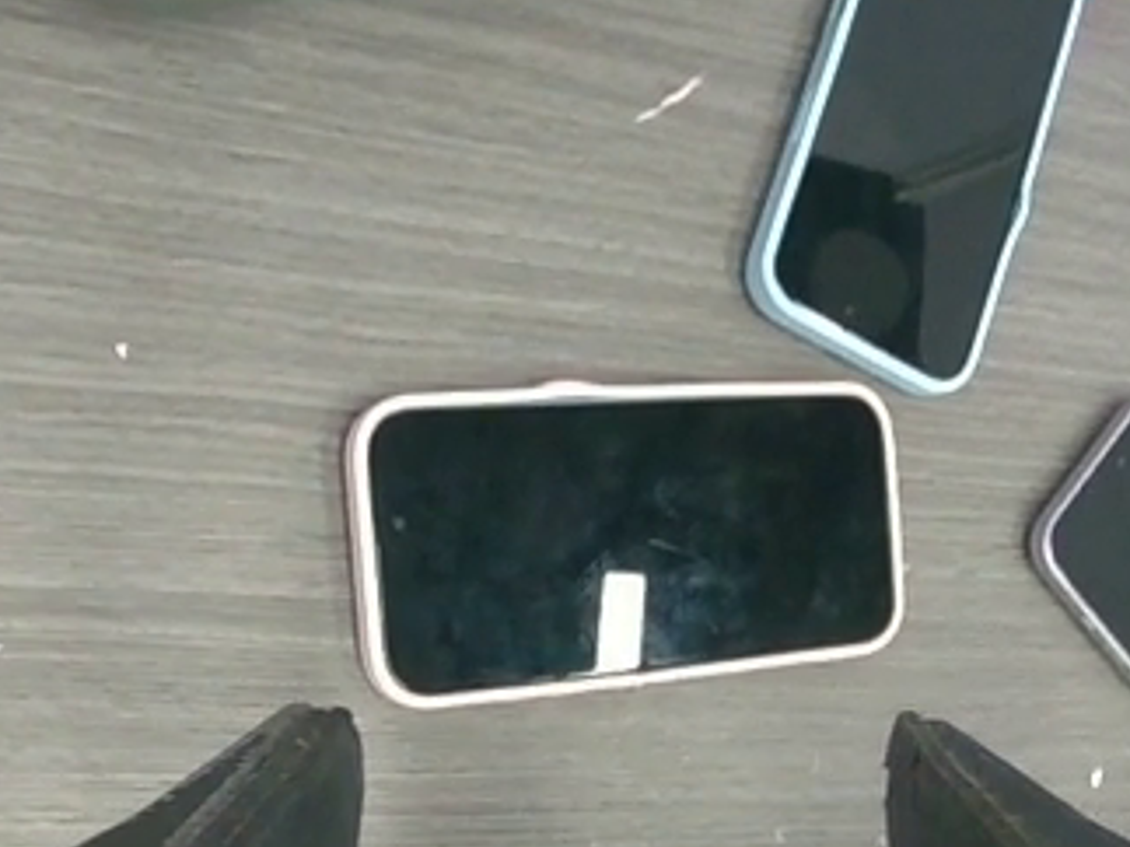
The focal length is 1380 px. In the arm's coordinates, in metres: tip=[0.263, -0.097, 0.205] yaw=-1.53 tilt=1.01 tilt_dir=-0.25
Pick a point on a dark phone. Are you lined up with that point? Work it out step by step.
Dark phone: pixel (603, 537)
Spot straight below the gripper: (288, 696)
Offset right in the picture ≈ 0.076 m
Offset up in the picture ≈ 0.039 m
Picture right, in the arm's axes = (cos(yaw), sin(yaw)) = (cos(-1.53), sin(-1.53)) = (0.041, -0.999)
Picture up, in the arm's axes = (-sin(yaw), cos(yaw)) = (0.999, 0.041)
Move = offset right · picture right + offset up · picture up = 0.076 · (0.041, -0.999) + 0.039 · (0.999, 0.041) = (0.042, -0.074) m
New position = tip + move = (0.263, -0.097) + (0.042, -0.074) = (0.305, -0.171) m
Distance to move = √(0.042² + (-0.074)²) = 0.085 m
Lined up (within 0.02 m)? 0.085 ≥ 0.02, so no
